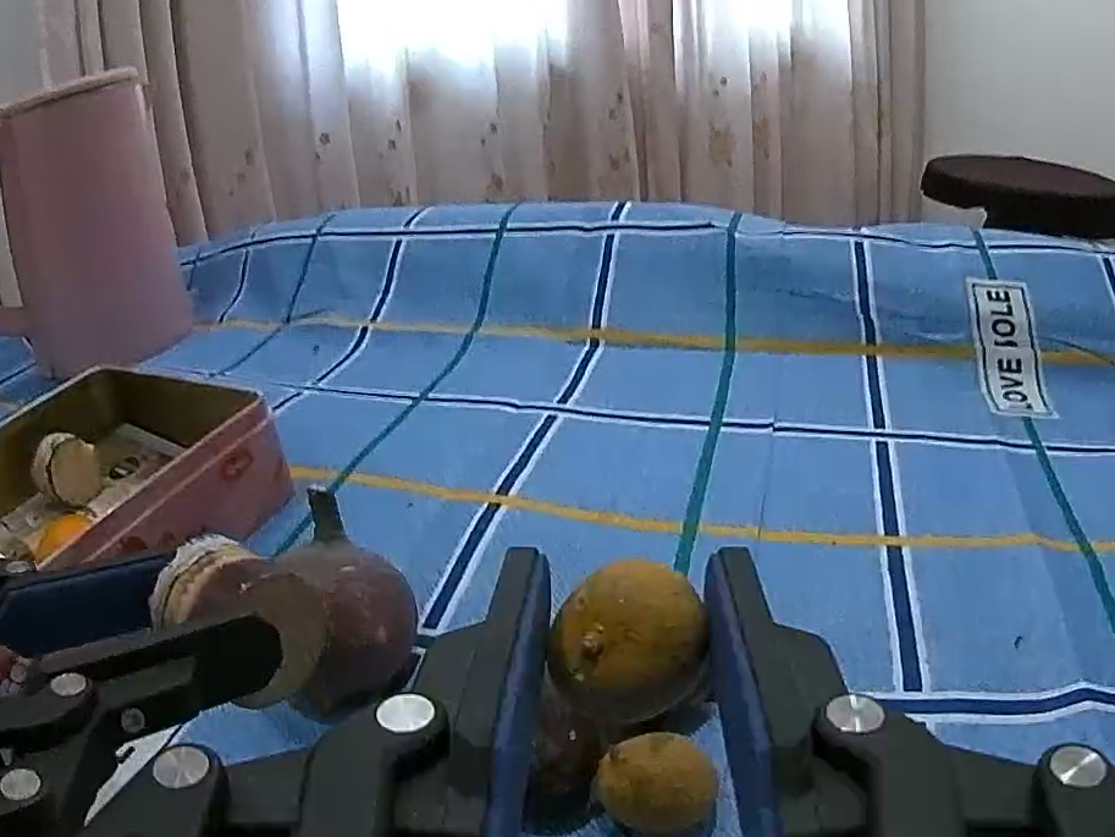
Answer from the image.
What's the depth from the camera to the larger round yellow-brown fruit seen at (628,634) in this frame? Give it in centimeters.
10.6
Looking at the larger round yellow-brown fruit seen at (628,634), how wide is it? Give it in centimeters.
2.5
